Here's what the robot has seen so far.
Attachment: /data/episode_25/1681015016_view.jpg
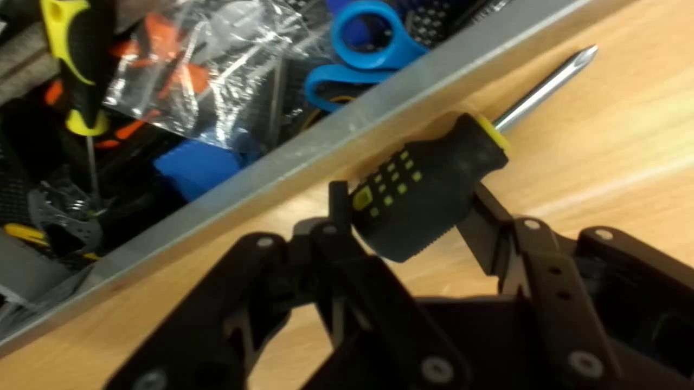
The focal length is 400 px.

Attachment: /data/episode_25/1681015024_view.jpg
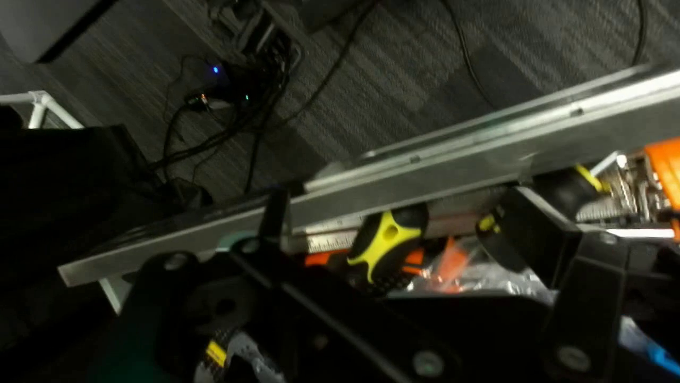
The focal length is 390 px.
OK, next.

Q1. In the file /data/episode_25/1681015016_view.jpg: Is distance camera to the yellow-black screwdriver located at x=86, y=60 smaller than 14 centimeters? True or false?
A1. False.

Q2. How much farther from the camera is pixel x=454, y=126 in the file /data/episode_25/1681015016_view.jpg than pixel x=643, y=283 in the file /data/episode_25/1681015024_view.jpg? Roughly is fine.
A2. 5 centimeters.

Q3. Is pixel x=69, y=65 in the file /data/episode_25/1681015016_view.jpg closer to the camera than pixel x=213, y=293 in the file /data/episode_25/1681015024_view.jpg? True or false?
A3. False.

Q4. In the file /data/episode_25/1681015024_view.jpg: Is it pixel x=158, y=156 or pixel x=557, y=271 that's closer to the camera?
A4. Pixel x=557, y=271.

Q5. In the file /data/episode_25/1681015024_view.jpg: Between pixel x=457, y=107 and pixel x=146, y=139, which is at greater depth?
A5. Pixel x=146, y=139.

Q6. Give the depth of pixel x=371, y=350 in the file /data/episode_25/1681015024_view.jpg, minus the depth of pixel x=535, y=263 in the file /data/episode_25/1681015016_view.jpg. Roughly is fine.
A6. -3 centimeters.

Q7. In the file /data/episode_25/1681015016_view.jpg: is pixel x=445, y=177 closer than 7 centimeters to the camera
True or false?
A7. False.

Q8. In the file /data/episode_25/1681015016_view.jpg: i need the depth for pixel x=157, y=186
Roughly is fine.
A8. About 33 centimeters.

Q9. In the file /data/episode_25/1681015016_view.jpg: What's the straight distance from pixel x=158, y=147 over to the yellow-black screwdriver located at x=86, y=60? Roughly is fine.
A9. About 8 centimeters.

